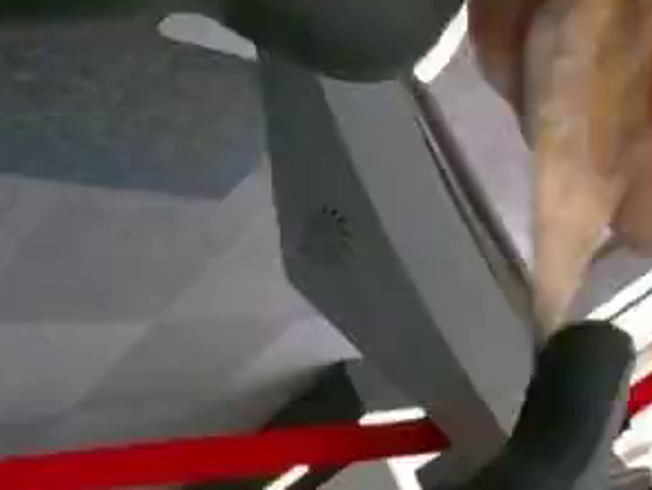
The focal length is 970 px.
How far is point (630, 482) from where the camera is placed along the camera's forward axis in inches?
48.28

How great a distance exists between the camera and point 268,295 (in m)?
2.688

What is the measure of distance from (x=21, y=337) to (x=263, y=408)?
1229 millimetres

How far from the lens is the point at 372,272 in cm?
133.6

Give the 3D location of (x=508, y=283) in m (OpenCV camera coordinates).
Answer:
(0.291, 0.063, 1.514)

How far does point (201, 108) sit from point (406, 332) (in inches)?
31.48

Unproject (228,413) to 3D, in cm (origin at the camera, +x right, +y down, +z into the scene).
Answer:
(-33.3, 58.3, 332.5)

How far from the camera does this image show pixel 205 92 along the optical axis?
1864 mm

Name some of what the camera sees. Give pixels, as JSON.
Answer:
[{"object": "card", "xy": [593, 108]}]

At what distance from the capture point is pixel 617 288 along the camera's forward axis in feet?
11.817

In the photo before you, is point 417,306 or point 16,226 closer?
point 417,306

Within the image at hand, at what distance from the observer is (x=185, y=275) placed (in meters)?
2.420

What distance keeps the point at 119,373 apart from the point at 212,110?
1098 millimetres

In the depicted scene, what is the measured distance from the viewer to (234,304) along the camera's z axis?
8.669ft

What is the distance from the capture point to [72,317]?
238.3 centimetres

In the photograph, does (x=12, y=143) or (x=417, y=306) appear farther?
(x=12, y=143)

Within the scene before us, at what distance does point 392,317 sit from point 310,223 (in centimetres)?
21.3
